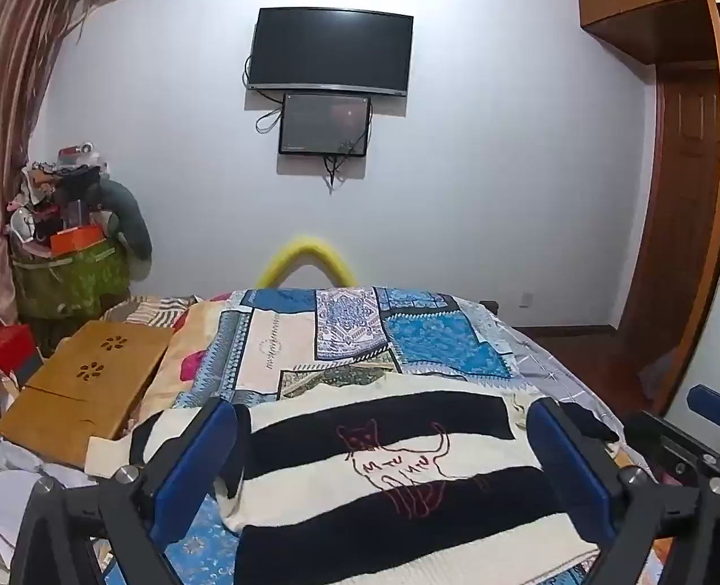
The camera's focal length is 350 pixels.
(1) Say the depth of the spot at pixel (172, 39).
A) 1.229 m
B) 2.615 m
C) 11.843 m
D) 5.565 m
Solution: A
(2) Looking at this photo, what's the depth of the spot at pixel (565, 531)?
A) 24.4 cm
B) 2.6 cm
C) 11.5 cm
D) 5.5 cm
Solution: A
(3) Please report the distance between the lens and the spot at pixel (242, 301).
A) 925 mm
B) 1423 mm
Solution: A
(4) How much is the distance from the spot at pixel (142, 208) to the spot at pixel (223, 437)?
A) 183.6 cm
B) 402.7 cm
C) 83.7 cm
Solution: A
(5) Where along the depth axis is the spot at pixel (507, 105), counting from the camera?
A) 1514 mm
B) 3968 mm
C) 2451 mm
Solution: A
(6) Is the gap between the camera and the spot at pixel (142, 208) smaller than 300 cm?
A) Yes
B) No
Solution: A
